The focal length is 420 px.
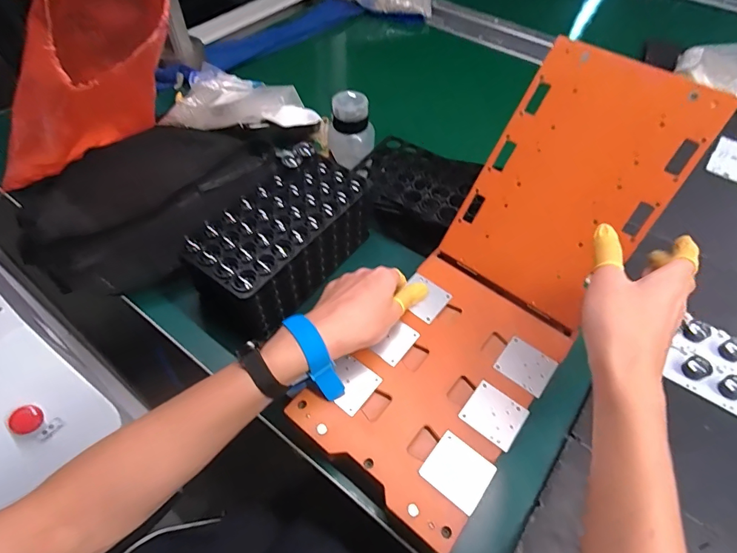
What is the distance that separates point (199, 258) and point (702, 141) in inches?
17.87

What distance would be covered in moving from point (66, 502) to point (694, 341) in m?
0.578

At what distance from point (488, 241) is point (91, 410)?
19.46 inches

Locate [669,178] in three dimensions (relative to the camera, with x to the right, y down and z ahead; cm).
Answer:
(26.1, -8.5, 36.4)

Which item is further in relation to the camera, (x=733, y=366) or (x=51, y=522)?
(x=733, y=366)

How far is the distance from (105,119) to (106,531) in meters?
0.469

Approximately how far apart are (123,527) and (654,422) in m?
0.370

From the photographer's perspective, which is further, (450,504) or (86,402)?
(86,402)

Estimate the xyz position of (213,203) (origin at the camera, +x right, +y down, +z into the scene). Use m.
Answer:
(-0.190, -0.089, 0.512)

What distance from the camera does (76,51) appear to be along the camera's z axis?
568mm

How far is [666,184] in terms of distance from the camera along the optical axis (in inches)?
14.38

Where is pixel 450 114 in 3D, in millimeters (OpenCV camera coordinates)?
(184, -364, 942)

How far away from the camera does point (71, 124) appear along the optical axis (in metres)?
0.509

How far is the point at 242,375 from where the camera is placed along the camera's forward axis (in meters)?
0.336

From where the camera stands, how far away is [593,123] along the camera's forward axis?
1.266 feet

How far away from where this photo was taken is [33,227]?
49.6cm

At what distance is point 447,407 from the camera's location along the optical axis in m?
0.375

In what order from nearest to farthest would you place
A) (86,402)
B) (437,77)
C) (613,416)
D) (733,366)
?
(613,416) < (733,366) < (86,402) < (437,77)

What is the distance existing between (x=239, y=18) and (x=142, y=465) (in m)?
0.879

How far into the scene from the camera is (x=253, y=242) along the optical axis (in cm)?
41.0

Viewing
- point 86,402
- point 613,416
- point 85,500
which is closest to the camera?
point 613,416

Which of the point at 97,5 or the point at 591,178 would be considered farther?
the point at 97,5

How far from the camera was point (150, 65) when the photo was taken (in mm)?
484
